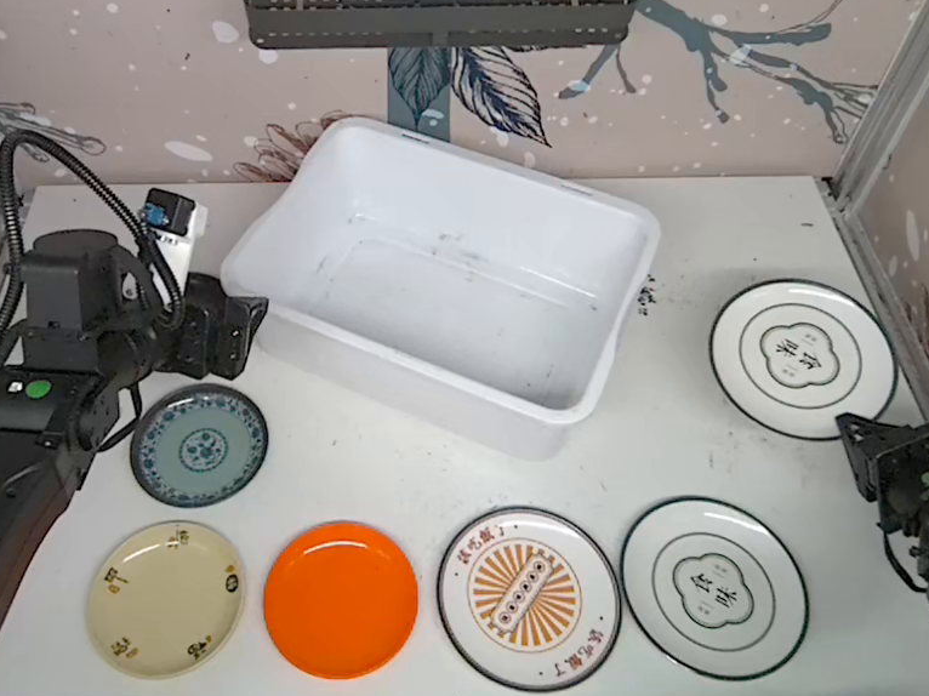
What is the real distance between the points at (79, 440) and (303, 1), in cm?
56.1
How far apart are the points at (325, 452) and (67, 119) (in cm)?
58.3
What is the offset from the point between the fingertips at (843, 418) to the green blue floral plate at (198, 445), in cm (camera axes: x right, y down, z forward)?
-66.4, 4.9, 10.9
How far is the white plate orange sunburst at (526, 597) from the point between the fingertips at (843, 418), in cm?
36.1
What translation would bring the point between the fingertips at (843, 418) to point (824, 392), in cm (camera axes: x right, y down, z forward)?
-1.0, -2.4, 1.8
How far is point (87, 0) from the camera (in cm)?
105.2
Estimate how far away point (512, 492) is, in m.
0.949
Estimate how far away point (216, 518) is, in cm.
93.1
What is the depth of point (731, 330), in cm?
93.6
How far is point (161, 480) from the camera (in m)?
0.954
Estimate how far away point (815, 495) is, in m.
0.956
